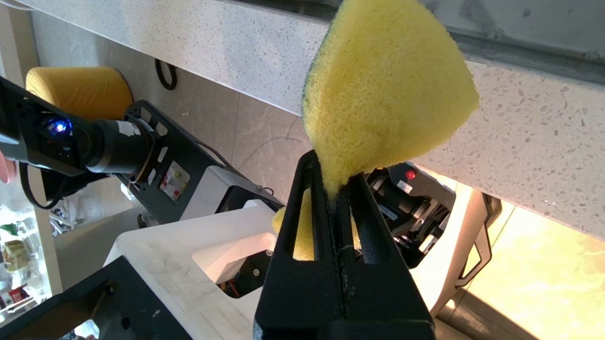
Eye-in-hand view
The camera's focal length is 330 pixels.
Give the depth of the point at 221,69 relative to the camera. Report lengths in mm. Approx. 432 millimetres.
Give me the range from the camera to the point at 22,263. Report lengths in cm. Approx. 133.9 centimetres.
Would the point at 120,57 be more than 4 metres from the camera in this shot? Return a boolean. False
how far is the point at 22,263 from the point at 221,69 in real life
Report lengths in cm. Approx. 149.3 centimetres.
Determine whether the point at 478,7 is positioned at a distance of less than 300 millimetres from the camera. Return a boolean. False
